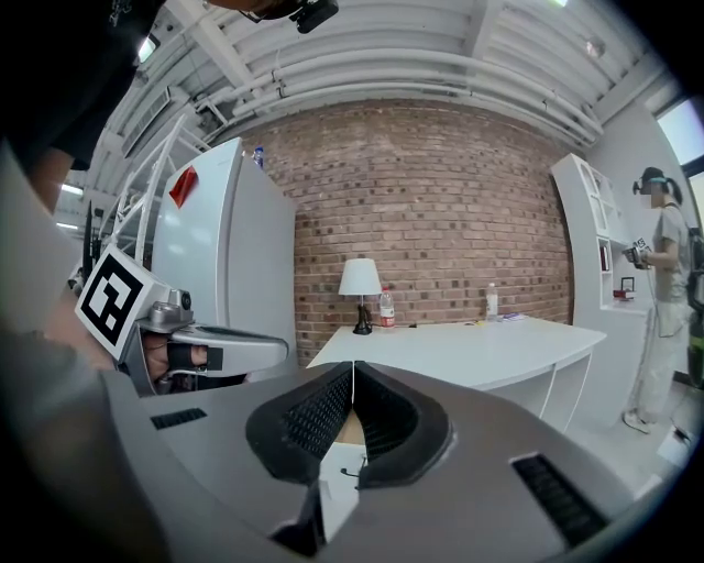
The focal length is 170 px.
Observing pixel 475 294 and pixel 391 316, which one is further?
pixel 475 294

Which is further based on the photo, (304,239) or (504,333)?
(304,239)

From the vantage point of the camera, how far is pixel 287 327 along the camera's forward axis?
839 millimetres

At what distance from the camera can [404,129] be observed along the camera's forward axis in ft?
3.075

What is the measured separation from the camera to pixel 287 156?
1046mm

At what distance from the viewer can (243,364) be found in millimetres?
115

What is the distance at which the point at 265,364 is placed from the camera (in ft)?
0.431

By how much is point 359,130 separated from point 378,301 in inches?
48.68

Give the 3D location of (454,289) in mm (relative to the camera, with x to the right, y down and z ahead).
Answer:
(588, 51, 877)

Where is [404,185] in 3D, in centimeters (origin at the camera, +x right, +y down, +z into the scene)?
(31.7, -59.6, 92.9)

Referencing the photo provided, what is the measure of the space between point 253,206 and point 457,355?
2.974 ft

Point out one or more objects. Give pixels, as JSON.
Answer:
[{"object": "drawer", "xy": [347, 431]}]

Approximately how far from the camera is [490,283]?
2.778 ft

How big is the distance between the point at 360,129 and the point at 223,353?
4.849ft

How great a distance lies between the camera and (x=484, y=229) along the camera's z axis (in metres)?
0.857

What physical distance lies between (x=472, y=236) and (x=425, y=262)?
0.353m

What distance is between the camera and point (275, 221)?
0.734 m

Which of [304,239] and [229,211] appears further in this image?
[304,239]
